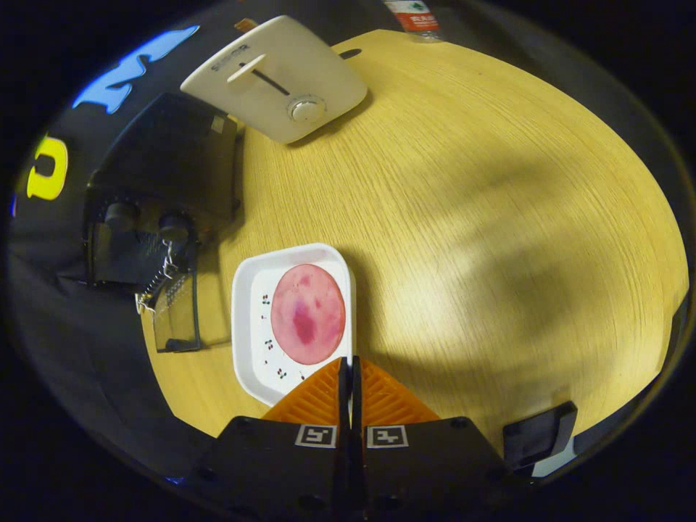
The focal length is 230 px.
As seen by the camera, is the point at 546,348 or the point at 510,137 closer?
the point at 546,348

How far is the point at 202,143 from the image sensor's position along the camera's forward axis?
23.0 cm

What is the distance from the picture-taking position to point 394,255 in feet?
0.538

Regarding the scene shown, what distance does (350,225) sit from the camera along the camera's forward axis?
189 mm

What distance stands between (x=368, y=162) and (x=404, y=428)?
0.716ft

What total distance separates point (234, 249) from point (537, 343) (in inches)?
12.31

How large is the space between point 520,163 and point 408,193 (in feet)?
0.322

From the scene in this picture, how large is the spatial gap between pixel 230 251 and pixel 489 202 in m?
0.280

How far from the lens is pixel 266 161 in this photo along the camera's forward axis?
27.5cm

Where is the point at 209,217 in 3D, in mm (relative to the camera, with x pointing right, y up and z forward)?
(-156, 57, 226)

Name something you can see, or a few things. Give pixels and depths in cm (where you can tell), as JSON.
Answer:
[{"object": "red label", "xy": [414, 19]}, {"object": "black block", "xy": [539, 435]}, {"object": "wooden table", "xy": [467, 217], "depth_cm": 14.2}, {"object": "black toaster oven", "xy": [166, 167]}, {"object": "white pop-up toaster", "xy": [282, 75]}, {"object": "white square plate", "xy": [249, 319], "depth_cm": 21.7}]

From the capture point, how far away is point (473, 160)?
147mm

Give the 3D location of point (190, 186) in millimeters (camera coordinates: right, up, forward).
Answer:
(-175, 95, 201)

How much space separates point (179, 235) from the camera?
8.28 inches

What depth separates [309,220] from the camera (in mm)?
213

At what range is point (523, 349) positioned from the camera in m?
0.099

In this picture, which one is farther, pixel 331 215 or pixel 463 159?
pixel 331 215
